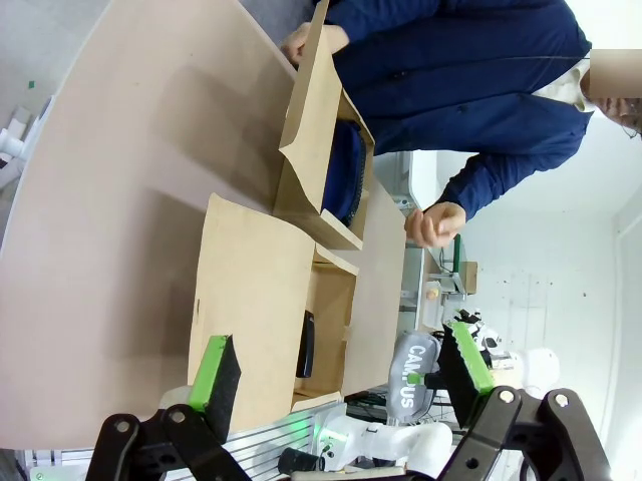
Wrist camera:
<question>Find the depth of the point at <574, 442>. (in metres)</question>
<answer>0.069 metres</answer>
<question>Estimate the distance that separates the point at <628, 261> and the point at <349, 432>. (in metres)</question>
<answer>3.413 metres</answer>
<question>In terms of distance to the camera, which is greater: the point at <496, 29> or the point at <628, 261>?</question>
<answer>The point at <628, 261></answer>
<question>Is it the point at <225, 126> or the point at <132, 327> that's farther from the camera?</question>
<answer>The point at <225, 126></answer>
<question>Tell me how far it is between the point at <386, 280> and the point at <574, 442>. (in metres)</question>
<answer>1.040 metres</answer>
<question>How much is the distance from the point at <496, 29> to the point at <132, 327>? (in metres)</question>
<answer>0.786 metres</answer>
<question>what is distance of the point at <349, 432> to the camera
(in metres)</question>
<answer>0.988 metres</answer>
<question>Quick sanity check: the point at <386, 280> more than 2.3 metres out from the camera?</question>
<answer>No</answer>
